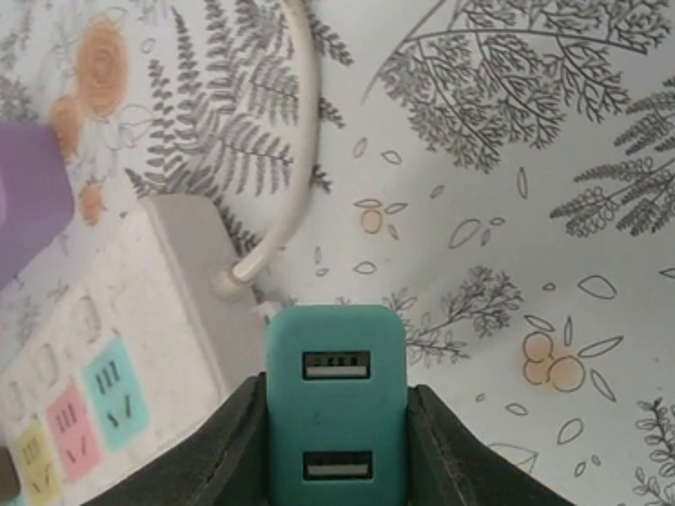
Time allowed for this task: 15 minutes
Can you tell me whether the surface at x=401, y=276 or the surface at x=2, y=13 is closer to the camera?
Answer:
surface at x=401, y=276
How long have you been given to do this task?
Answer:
I have been given 15 minutes for this task.
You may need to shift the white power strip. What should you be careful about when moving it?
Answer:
Don't tug its cable
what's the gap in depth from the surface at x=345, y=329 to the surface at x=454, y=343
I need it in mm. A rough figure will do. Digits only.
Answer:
65
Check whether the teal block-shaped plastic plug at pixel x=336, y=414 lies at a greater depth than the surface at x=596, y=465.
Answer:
nope
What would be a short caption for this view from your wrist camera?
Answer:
Gripper holding a teal USB plug
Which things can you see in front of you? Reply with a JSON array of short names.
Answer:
["teal plug with two USB ports", "white power strip", "white cable", "purple object", "patterned tablecloth", "black gripper fingers"]
